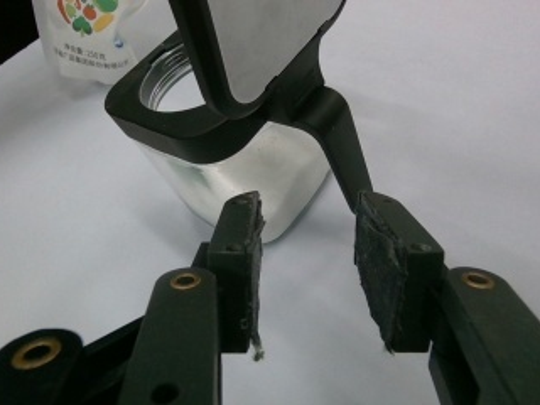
Find the depth of the flipped-up lid near 260,43. 0.093 m.
pixel 22,385 vs pixel 68,316, which is further away Pixel 68,316.
Find the distance between pixel 427,277 and the camera. 0.072 m.
Judging by depth only, is pixel 419,140 nearer to the viewer than pixel 297,279? Write 1 for yes and 0 for no. 0
